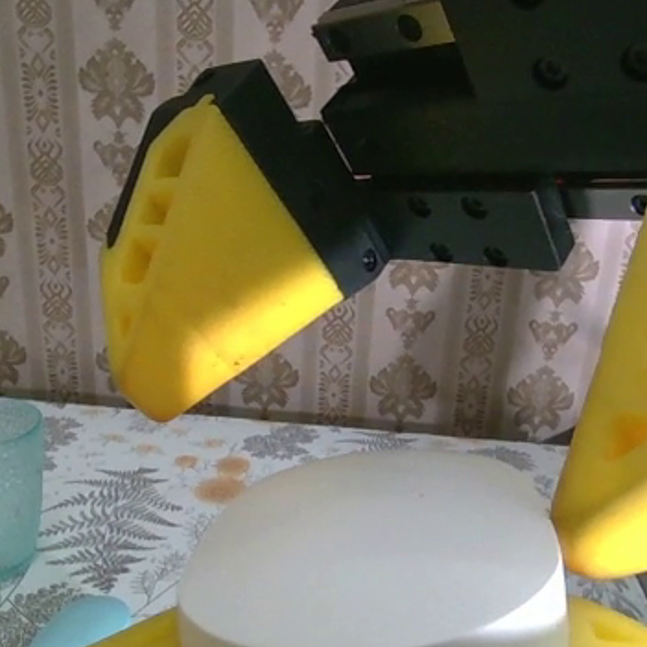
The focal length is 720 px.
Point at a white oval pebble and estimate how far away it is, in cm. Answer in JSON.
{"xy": [367, 583], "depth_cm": 6.4}
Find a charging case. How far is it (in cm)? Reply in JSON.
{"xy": [82, 629], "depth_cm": 37.4}
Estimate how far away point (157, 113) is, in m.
0.160
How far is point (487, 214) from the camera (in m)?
0.161
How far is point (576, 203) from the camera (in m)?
0.156
